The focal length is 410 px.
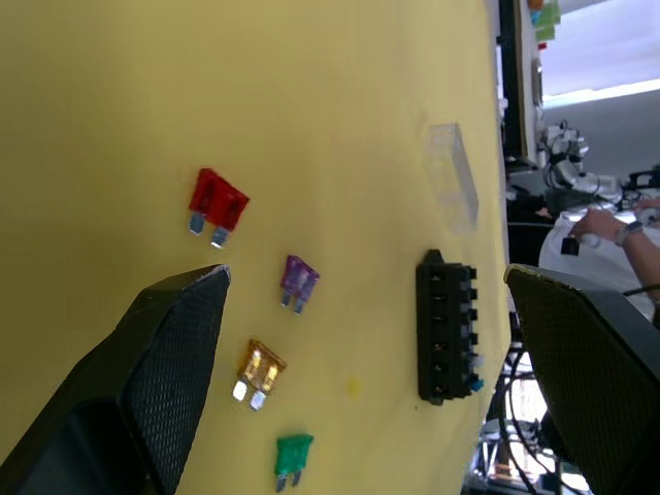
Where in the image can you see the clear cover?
[454,173]

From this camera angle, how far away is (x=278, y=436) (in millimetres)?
140

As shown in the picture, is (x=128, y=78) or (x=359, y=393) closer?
(x=128, y=78)

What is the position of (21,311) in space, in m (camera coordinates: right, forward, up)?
(-0.059, 0.077, -0.013)

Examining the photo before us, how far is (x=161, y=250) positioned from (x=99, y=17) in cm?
5.6

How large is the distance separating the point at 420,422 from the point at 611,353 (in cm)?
23.0

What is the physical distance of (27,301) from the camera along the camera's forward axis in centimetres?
7.8

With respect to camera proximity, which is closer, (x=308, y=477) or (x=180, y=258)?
(x=180, y=258)

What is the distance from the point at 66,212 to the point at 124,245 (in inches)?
0.57

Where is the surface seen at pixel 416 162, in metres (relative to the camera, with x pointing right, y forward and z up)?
(0.058, 0.278, 0.056)

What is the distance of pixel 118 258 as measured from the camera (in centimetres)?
9.4

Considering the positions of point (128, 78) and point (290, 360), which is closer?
point (128, 78)

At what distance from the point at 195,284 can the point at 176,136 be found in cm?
4.9

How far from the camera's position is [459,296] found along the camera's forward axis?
26.5 cm

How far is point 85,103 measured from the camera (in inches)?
3.53

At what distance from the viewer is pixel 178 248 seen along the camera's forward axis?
109 mm

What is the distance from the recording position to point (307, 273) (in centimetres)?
15.7

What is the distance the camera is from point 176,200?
0.109 m
